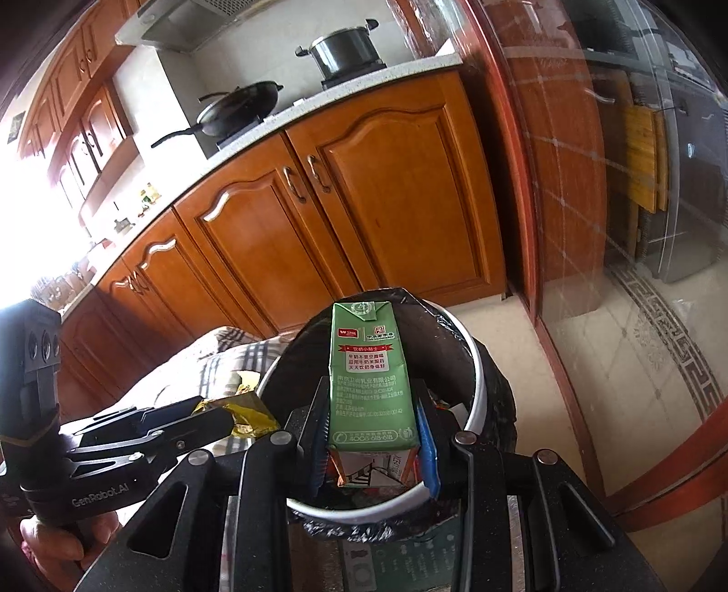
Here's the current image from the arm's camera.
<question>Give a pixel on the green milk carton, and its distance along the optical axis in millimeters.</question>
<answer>x=371, y=378, 112mm</answer>
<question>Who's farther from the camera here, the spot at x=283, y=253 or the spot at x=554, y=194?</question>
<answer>In this photo, of the spot at x=283, y=253 and the spot at x=554, y=194, the more distant one is the spot at x=283, y=253.</answer>
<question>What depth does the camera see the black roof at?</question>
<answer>I can't see the black roof here.</answer>
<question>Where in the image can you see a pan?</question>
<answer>x=241, y=109</answer>
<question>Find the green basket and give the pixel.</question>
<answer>I can't see the green basket here.</answer>
